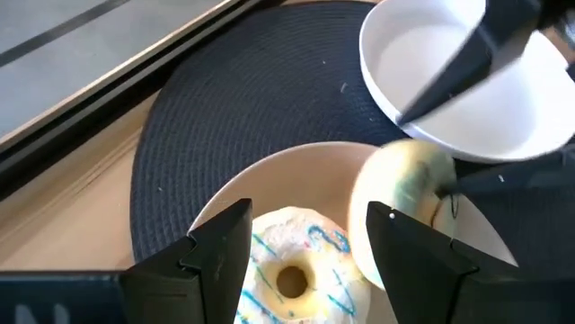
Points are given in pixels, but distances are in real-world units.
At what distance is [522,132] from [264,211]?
230mm

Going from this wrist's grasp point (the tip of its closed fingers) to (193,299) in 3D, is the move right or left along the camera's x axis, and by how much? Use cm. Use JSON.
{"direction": "left", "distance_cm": 2.8}

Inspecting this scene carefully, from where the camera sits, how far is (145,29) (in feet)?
0.83

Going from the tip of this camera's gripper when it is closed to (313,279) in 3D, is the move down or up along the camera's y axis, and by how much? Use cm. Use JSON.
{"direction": "down", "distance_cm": 4.0}

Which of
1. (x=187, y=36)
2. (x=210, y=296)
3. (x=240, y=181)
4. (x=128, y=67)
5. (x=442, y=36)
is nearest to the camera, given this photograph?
(x=210, y=296)

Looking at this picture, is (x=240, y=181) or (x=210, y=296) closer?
(x=210, y=296)

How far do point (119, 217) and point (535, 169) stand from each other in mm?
227

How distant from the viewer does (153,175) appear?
20.1cm

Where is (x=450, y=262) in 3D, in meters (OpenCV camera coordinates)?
(0.036, 0.022, 0.064)

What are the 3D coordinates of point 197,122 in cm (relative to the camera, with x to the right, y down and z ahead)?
(-7.1, -3.2, 22.3)

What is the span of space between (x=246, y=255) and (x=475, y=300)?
0.207 ft

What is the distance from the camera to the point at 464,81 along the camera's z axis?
0.14 m

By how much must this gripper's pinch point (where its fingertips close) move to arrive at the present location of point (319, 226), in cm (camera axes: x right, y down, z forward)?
(0.6, 1.5, 5.3)

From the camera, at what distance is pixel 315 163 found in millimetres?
190

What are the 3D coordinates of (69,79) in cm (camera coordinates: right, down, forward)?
(-16.8, -6.5, 21.9)

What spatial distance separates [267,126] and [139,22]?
0.507ft

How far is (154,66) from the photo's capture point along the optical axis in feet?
0.75

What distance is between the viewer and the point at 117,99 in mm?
214

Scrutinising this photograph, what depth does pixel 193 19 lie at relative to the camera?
0.26 meters

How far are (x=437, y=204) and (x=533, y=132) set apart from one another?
170 mm

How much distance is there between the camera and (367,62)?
0.25 m

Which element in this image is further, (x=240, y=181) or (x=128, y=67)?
(x=128, y=67)

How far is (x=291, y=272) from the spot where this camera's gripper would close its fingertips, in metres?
0.06

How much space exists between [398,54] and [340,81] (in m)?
0.07

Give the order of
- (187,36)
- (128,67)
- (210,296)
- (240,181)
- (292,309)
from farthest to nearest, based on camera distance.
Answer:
(187,36) → (128,67) → (240,181) → (292,309) → (210,296)

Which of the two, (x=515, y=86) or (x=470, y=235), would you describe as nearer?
(x=470, y=235)

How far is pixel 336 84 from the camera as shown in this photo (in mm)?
254
